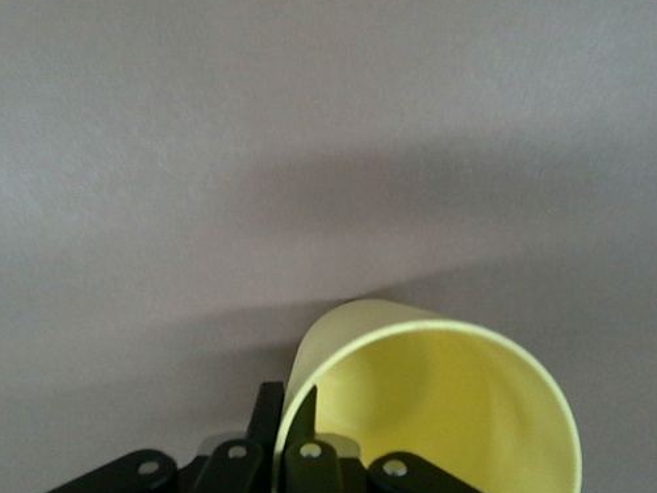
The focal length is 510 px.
Input: The spot at pixel 47,105 is how far from the camera in cm? Just the number.
Output: 18.1
Input: Give the depth of the spot at pixel 317,296 relative to the camera. In cm, please. Just the number.
Output: 19.9
Input: Which has the larger distance to the camera, the spot at pixel 301,387 or the spot at pixel 388,205?
Output: spot at pixel 388,205
Input: How far does the spot at pixel 389,65 lie from the point of view of this shot in cm? Just the number.
Output: 19.0
Input: Estimate how far from the lens the spot at pixel 204,175 is. In cm, please. Just the number.
Output: 18.9
Input: What's the depth to the spot at pixel 590,146 in cm? Just the number.
Output: 20.2
Input: Distance, the spot at pixel 204,175 to the spot at pixel 47,105 in cm? Just the number.
Output: 6.1
Input: how far apart the spot at pixel 389,65 and the spot at pixel 590,146
In cm, please. Just the number.
Output: 8.6
